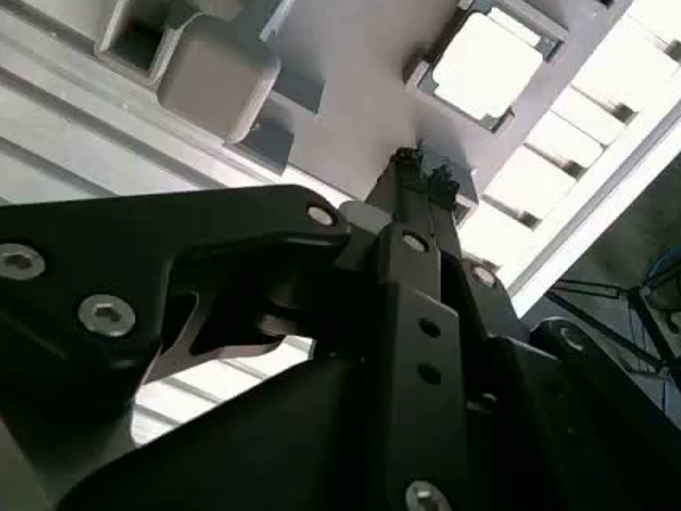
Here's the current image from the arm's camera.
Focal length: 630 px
Question: What is the distance between the camera and the cpu at [489, 70] in centimetres?
Answer: 30.4

Question: What is the distance between the camera and the spot at [123, 261] in centimetres?
Answer: 8.3

Question: What is the distance between the camera and the spot at [116, 478] in centimetres?
Answer: 6.0

